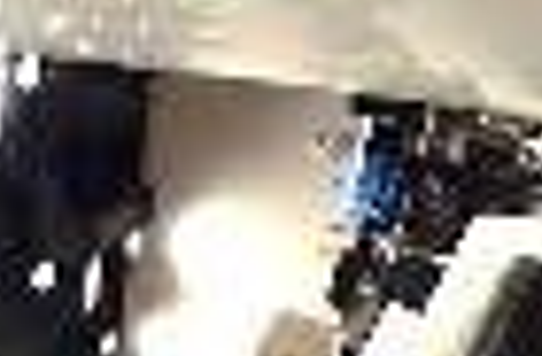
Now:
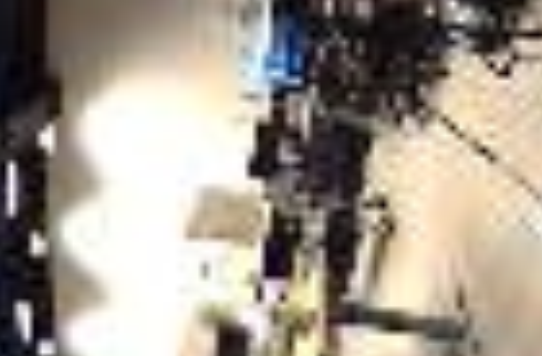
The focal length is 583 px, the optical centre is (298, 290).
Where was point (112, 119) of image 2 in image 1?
[199, 234]
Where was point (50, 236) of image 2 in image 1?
[121, 337]
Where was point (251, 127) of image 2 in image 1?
[335, 258]
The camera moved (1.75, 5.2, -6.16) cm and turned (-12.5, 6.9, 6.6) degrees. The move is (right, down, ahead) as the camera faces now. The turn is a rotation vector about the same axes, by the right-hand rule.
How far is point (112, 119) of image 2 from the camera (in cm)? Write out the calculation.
Match in image 1: (199, 234)
Lens distortion: too large to triangulate
Depth by eye: about 595.7 cm
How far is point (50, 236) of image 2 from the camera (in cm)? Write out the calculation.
Match in image 1: (121, 337)
Lens distortion: too large to triangulate
Depth by eye: about 658.2 cm
